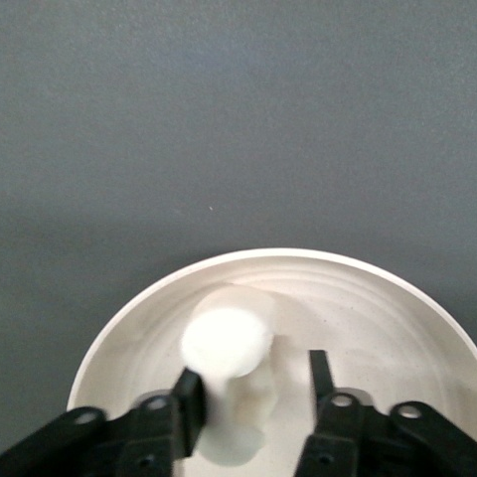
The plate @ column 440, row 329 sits 82 mm from the gripper's fingertips.
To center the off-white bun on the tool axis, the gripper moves 10 mm to the left and 28 mm up.
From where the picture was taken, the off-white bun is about 138 mm away.
